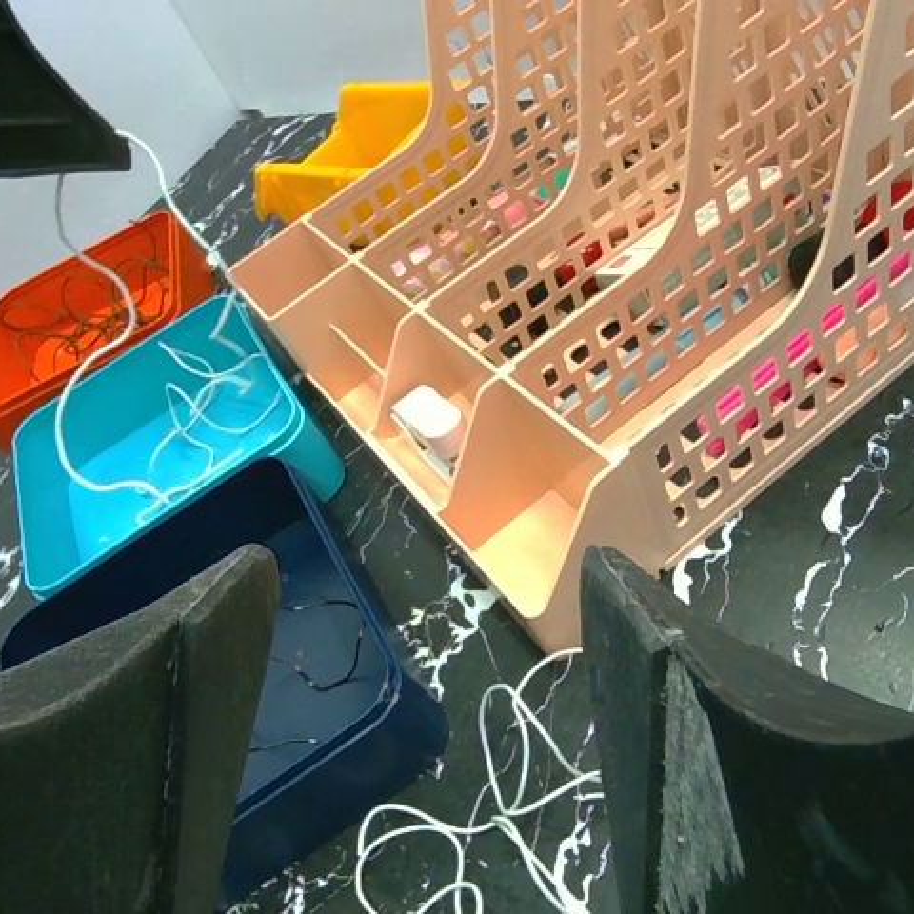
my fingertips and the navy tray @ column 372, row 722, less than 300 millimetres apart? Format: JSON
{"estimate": true}
